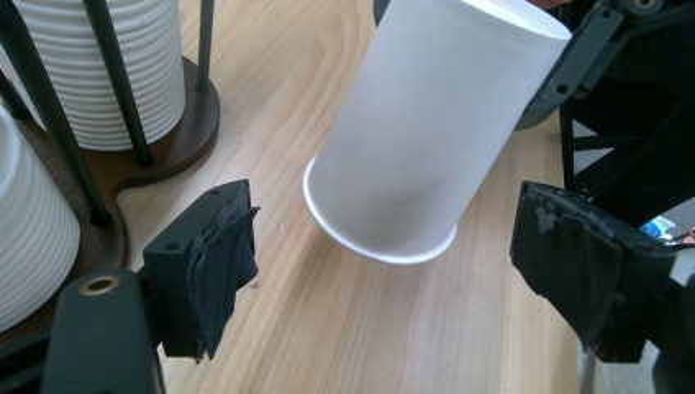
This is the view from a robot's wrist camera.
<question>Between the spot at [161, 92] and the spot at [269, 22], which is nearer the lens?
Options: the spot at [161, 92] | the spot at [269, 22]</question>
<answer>the spot at [161, 92]</answer>
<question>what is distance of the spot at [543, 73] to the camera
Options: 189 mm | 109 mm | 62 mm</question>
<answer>109 mm</answer>
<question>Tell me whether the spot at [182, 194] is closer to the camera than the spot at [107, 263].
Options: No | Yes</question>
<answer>No</answer>
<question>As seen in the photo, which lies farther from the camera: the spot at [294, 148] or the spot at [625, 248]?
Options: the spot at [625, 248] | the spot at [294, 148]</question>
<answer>the spot at [294, 148]</answer>
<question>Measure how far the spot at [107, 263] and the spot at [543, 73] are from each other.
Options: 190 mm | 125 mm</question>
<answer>190 mm</answer>
